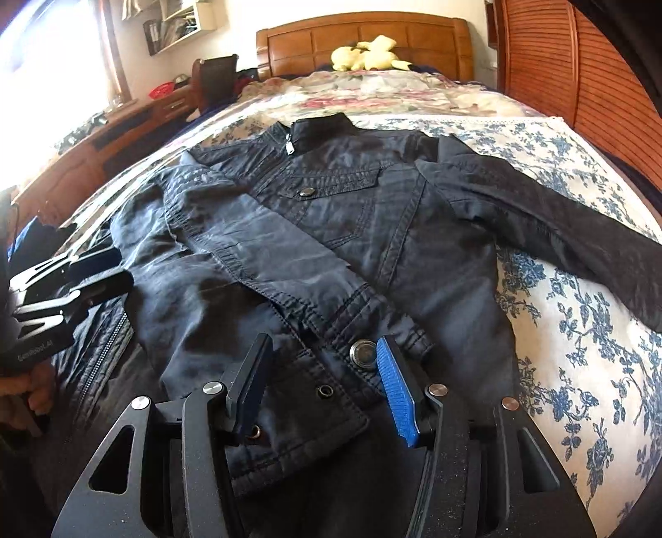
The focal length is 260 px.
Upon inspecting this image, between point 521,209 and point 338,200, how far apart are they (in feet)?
0.562

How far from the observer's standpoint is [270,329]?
0.437ft

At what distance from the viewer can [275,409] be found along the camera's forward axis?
0.319ft

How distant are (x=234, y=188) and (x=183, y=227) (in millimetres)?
81

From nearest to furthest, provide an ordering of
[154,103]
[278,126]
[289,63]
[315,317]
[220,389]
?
[220,389], [315,317], [278,126], [154,103], [289,63]

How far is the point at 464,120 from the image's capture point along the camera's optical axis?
42.3 cm

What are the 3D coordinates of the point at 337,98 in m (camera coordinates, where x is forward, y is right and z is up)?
(0.812, 0.052, 0.675)

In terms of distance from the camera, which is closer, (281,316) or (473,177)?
(281,316)

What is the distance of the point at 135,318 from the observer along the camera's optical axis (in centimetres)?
13.7

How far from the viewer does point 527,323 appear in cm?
13.2

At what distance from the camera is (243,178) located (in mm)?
332

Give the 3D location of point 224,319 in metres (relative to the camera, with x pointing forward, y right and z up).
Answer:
(0.135, -0.057, -0.025)

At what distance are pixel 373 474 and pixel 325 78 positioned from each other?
1543 millimetres

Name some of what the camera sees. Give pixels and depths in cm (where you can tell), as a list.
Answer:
- bed [579, 290]
- dark jacket [331, 215]: 22.0 cm

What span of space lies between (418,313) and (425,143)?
10.18 inches

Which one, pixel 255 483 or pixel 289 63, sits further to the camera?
pixel 289 63

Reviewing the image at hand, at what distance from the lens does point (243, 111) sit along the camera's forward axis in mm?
893

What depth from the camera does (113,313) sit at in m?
0.169
